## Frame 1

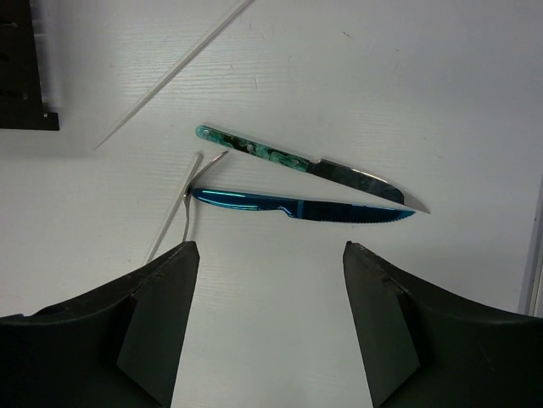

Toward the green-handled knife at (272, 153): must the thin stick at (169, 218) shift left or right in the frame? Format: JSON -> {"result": "right"}
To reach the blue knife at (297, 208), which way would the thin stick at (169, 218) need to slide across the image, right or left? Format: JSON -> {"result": "right"}
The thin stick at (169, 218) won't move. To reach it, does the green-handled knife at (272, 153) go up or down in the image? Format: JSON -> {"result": "down"}
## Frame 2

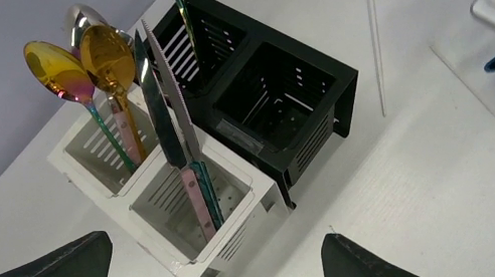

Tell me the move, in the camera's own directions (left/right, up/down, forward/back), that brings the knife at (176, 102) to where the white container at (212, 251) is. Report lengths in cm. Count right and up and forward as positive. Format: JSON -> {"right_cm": 2.8, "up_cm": -11.5, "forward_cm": 0.0}
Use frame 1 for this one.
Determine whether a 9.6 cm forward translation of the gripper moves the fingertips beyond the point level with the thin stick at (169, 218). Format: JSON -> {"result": false}
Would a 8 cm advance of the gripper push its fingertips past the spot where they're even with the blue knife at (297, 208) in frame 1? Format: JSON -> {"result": false}
